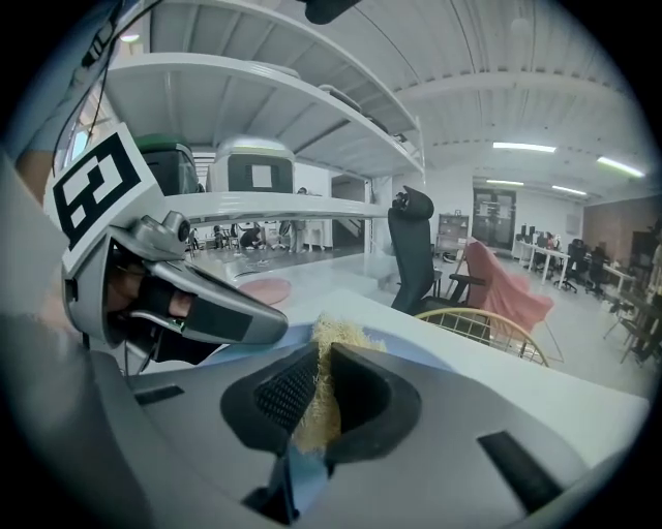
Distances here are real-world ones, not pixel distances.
[INFO] range pixel x=251, y=291 to pixel x=447, y=334: 72 cm
[INFO] pixel x=213, y=189 to pixel x=455, y=255 dist: 510 cm
[INFO] estimated depth of pixel x=213, y=189: 42 cm
[INFO] depth to pixel x=455, y=255: 362 cm
[INFO] camera range gap pixel x=349, y=260 over pixel x=447, y=334: 112 cm
[INFO] deeper of pixel x=202, y=317 and pixel x=298, y=231: pixel x=298, y=231
[INFO] depth at pixel x=251, y=291: 68 cm
[INFO] distance between pixel x=298, y=231 and pixel x=202, y=317: 386 cm
